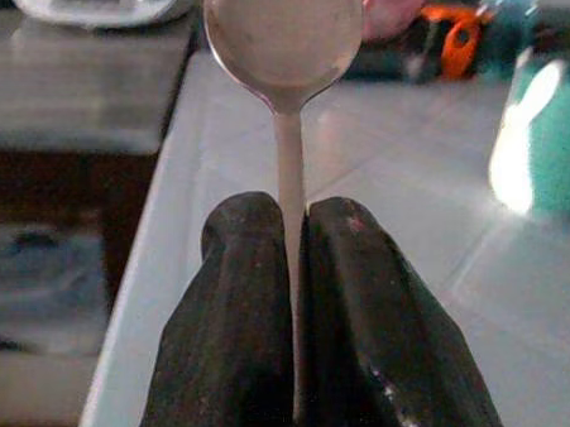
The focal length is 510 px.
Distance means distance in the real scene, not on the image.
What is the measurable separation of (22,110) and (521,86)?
41.6 centimetres

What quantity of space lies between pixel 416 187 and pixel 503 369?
0.560ft

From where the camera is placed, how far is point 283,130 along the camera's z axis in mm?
124

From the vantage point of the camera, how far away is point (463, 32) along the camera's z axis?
65.5cm

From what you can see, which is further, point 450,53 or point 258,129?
point 450,53

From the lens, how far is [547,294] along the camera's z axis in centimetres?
27.2

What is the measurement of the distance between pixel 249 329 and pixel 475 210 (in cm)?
31.3

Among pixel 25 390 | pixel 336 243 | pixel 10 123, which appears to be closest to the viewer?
pixel 336 243

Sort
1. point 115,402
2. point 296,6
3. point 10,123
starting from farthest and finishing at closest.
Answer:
point 10,123, point 115,402, point 296,6

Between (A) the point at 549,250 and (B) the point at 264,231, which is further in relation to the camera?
(A) the point at 549,250

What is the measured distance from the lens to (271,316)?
65mm

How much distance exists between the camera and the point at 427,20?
0.668 meters

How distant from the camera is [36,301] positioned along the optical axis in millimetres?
894

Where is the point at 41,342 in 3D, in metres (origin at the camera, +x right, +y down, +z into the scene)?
(-0.419, 0.222, 0.857)

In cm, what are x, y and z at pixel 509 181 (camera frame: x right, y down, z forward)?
(14.7, -2.2, 35.4)

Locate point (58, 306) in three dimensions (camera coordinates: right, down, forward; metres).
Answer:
(-0.406, 0.166, 0.895)

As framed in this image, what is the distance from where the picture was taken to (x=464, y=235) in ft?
1.038

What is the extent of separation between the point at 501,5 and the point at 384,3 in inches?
5.75

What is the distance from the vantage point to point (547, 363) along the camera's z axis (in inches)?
9.00

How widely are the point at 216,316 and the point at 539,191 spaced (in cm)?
32.0

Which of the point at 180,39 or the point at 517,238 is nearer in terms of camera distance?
the point at 517,238

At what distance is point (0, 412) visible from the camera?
0.970 meters

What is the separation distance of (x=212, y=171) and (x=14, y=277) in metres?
0.742
